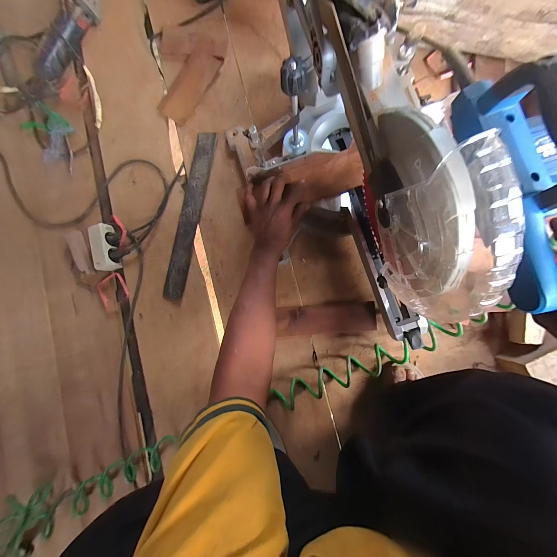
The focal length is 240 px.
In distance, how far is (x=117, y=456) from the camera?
0.597m

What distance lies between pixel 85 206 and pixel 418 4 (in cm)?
85.9

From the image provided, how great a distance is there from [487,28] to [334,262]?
53.3 centimetres

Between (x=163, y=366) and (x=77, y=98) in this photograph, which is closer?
(x=163, y=366)

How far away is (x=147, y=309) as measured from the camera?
583 millimetres

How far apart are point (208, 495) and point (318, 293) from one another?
0.406 meters

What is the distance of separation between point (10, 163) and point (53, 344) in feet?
1.577

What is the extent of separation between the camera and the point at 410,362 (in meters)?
0.529

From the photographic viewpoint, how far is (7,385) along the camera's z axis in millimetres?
567

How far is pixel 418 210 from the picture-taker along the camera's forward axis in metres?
0.270

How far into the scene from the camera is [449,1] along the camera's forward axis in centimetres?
45.4

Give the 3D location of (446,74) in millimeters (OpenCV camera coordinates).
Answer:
(385, -468, 557)

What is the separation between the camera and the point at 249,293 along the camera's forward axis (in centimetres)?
40.4

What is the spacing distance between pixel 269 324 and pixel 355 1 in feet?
1.369

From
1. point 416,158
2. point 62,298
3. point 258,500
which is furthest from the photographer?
point 62,298

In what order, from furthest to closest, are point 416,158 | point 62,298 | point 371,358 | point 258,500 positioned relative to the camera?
1. point 62,298
2. point 371,358
3. point 416,158
4. point 258,500

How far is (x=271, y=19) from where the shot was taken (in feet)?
1.934

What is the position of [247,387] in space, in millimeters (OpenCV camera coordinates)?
(-42, 146, 324)

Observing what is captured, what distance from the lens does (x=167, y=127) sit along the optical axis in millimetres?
618

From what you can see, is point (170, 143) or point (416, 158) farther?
point (170, 143)

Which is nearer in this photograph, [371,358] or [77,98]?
[371,358]

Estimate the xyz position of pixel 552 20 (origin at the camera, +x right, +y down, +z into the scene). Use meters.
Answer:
(0.492, -0.464, 0.436)

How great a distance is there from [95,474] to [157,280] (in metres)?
0.487
